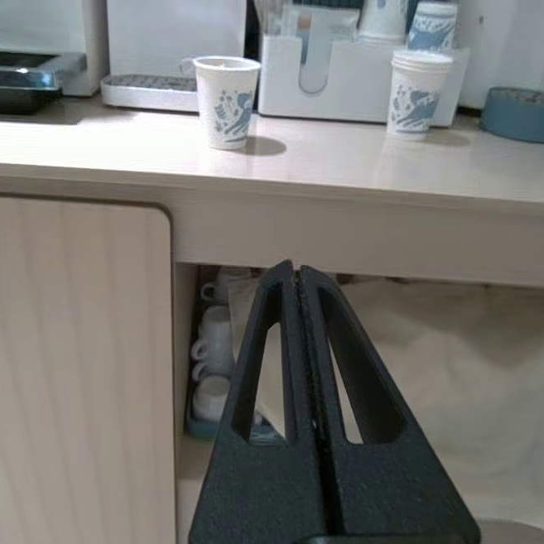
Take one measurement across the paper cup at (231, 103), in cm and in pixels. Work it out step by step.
True size ≈ 6.0 cm
Endpoints: (198, 103), (252, 103)
Apparent size = 252 - 198 = 54 px
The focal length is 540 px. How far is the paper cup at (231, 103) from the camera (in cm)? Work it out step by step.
Distance from the camera = focal length * true size / apparent size = 540 * 6.0 / 54 = 60.0 cm
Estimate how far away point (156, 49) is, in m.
0.77
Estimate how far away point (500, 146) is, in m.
0.72
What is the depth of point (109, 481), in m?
0.80
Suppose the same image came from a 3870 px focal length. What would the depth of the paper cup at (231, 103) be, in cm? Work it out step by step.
Distance from the camera = focal length * true size / apparent size = 3870 * 6.0 / 54 = 430.0 cm
